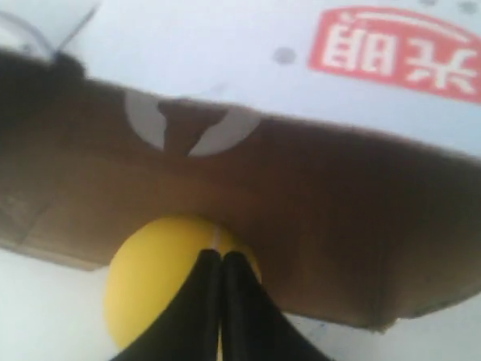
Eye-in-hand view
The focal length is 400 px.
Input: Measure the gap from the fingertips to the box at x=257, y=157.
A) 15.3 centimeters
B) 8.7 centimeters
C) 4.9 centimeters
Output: B
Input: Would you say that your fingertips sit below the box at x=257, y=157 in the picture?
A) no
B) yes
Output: B
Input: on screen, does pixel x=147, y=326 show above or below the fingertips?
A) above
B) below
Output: B
